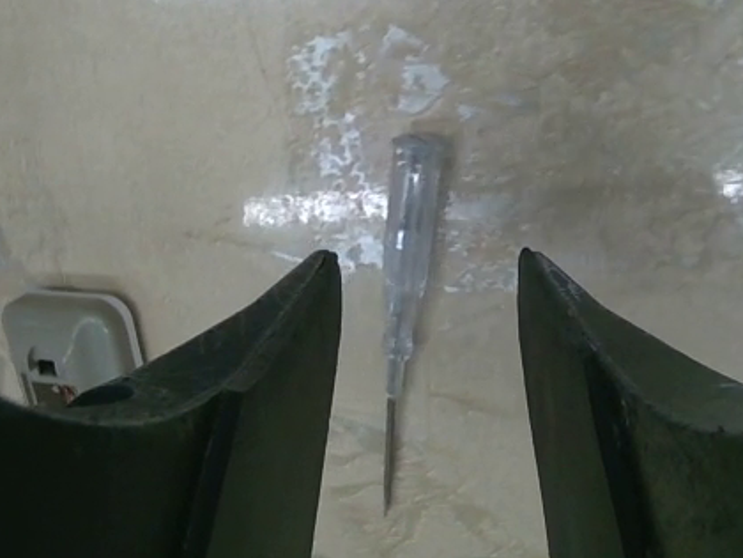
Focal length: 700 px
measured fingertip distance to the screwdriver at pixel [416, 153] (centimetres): 5.6
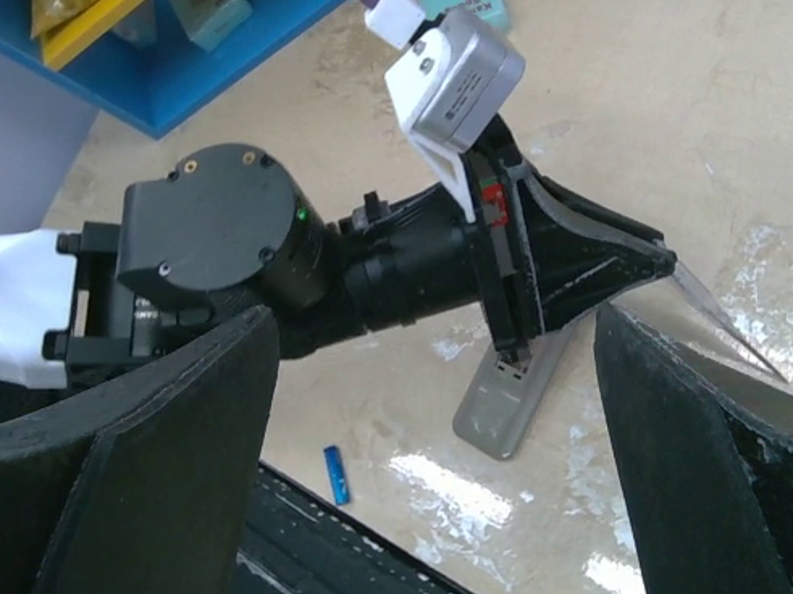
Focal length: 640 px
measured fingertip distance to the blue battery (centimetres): 36.9
